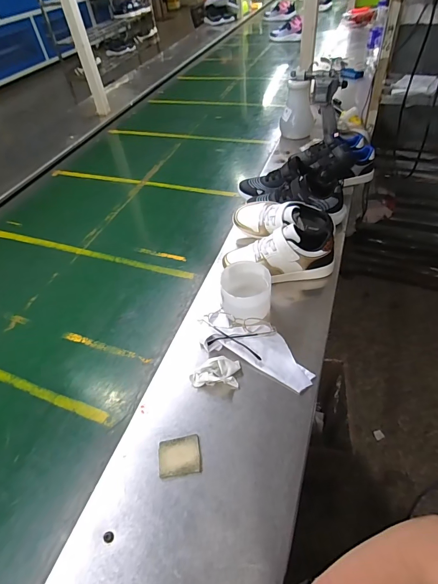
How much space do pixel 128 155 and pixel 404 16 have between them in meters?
1.14

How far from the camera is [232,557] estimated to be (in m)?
0.40

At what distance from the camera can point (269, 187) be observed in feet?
2.77

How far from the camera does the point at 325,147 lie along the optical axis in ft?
3.02

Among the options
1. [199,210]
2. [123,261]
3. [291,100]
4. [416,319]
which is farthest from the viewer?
[416,319]

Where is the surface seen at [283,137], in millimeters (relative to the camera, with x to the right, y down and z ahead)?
(221, -526, 1139)

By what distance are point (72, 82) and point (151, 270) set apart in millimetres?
2252

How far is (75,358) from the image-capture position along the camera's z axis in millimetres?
651

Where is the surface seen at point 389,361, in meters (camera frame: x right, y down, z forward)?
(0.656, 0.269, 1.286)

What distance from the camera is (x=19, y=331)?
0.70m

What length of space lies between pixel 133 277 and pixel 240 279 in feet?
0.95

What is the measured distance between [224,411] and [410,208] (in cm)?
134.5

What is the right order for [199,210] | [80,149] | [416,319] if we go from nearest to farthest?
[199,210] < [80,149] < [416,319]

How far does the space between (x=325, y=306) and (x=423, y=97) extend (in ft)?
2.57

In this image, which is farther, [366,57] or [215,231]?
[366,57]

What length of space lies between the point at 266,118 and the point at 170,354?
110.6 cm

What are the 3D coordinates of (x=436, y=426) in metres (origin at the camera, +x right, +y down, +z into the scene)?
(0.737, 0.454, 1.132)

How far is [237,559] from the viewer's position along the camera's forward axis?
0.40m

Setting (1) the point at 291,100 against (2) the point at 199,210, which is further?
(1) the point at 291,100

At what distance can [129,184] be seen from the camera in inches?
43.16

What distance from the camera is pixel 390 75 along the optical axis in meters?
1.18

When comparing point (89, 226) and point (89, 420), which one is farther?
point (89, 226)

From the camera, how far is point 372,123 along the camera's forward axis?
3.535ft
